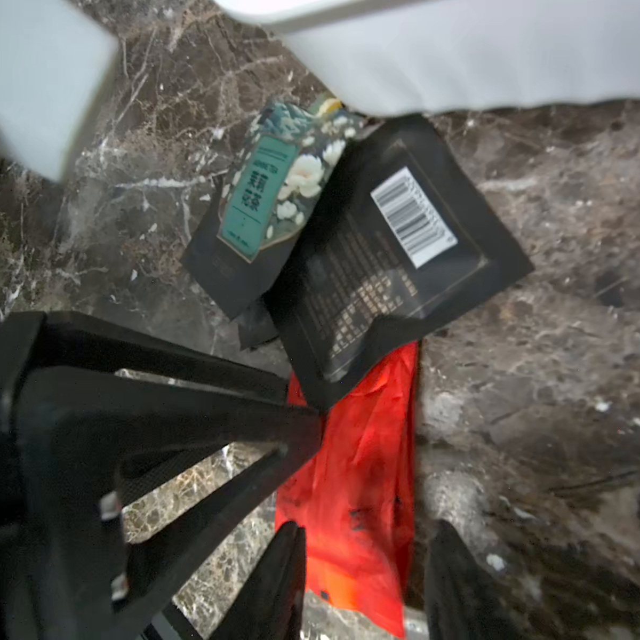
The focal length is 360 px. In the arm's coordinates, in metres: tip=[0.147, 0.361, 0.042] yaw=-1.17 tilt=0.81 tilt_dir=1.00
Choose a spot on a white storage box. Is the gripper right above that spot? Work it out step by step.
White storage box: pixel (402, 56)
Spot straight below the gripper: (386, 518)
Offset right in the picture ≈ 0.017 m
Offset up in the picture ≈ 0.120 m
Picture right, in the arm's axes = (cos(yaw), sin(yaw)) = (cos(-1.17), sin(-1.17)) = (0.390, -0.921)
Picture up, in the arm's axes = (-sin(yaw), cos(yaw)) = (0.921, 0.390)
Move = offset right × picture right + offset up × picture up = 0.017 × (0.390, -0.921) + 0.120 × (0.921, 0.390) = (0.117, 0.031) m
New position = tip + move = (0.147, 0.361) + (0.117, 0.031) = (0.264, 0.392) m
Length of the move = √(0.117² + 0.031²) = 0.121 m
Lined up (within 0.02 m)? 0.121 ≥ 0.02, so no
